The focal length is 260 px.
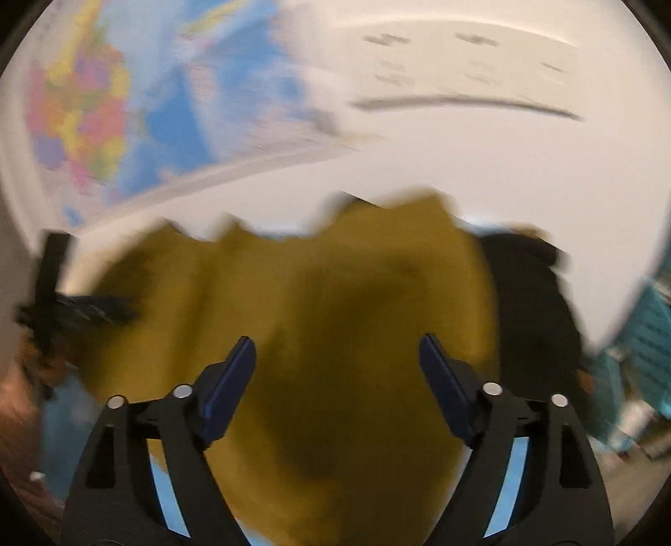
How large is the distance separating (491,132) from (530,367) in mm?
232

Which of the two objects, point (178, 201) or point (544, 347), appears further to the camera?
point (178, 201)

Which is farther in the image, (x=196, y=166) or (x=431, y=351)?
(x=196, y=166)

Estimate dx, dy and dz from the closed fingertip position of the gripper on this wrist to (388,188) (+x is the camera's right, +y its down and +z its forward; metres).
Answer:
(0.060, -0.134, 0.151)

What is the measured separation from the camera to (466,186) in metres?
0.253

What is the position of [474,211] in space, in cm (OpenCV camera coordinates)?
(16.4, -7.2, 26.5)

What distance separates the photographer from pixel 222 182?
28.3cm

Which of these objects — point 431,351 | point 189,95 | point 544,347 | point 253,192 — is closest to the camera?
point 431,351

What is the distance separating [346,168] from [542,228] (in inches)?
10.22

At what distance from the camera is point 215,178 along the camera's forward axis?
10.99 inches

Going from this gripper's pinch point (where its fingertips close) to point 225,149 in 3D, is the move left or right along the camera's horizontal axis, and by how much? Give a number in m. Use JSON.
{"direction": "left", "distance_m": 0.124}

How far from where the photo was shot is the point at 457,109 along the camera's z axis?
0.684 feet

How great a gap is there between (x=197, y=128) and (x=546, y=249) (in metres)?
0.409

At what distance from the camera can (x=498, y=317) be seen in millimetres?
175

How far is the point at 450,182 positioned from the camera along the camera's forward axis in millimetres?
257

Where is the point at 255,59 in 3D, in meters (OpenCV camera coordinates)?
(-0.076, -0.205, 0.176)

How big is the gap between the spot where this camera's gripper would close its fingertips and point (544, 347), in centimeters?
15.9

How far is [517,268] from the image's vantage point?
7.80 inches

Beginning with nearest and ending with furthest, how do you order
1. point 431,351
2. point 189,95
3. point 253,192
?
point 431,351
point 189,95
point 253,192

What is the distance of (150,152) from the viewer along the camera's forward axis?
0.259 meters

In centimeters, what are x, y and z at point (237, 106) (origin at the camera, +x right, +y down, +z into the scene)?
(-10.0, -17.3, 21.4)

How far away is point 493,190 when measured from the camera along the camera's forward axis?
246 millimetres

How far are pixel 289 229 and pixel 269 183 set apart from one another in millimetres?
68

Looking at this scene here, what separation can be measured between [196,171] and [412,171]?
0.850ft

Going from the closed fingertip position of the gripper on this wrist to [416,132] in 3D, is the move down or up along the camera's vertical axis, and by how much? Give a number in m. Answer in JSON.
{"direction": "up", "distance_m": 0.186}
